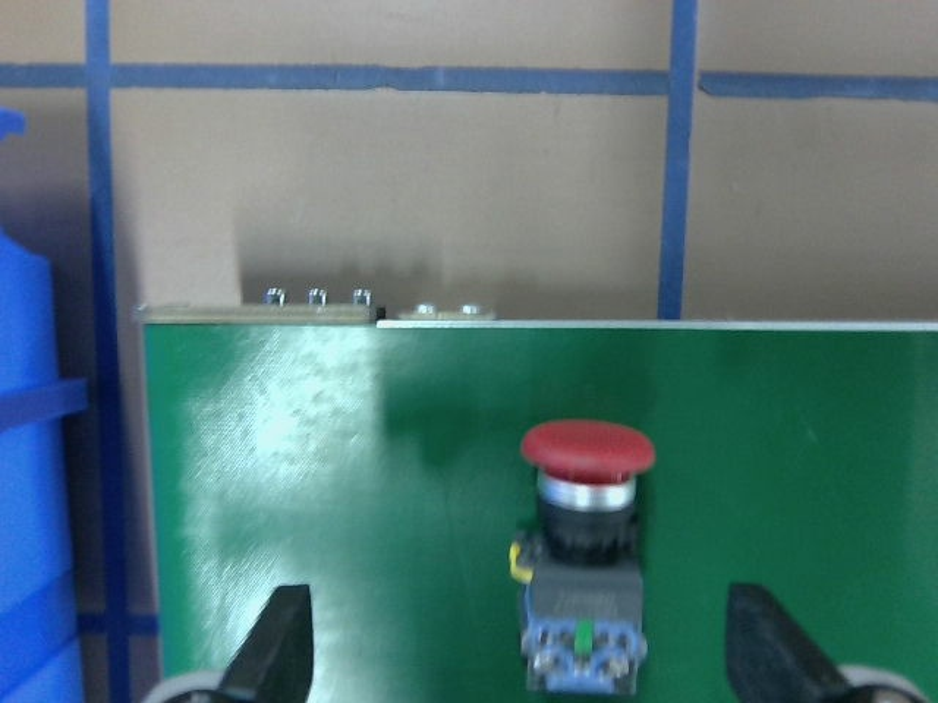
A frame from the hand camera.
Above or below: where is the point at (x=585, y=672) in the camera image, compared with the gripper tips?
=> below
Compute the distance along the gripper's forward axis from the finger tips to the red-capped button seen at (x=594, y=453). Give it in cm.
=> 5.5
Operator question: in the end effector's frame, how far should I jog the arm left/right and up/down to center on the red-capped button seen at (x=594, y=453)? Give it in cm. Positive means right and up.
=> [2.5, 2.0]
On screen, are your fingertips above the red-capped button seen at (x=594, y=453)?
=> no
